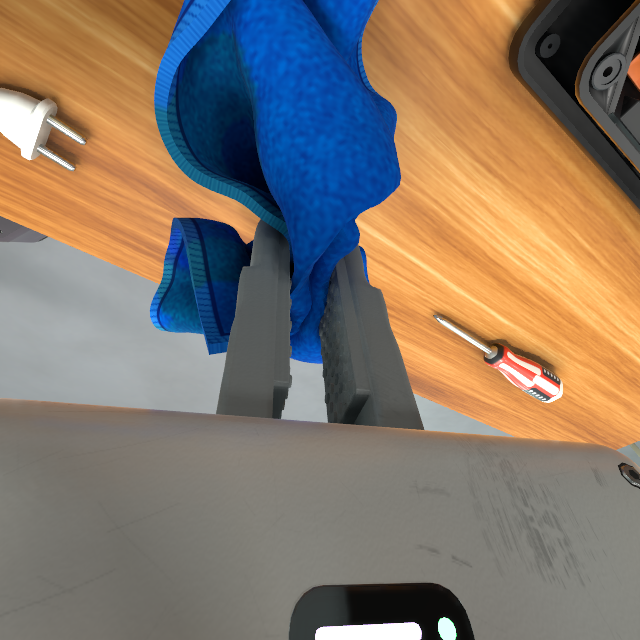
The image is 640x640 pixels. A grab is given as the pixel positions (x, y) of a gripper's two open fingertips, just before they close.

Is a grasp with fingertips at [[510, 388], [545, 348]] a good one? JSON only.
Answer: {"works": true}

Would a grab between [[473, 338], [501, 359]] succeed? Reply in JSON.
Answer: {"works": false, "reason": "too_narrow"}

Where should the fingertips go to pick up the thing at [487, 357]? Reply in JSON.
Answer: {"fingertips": [[476, 365], [515, 337]]}

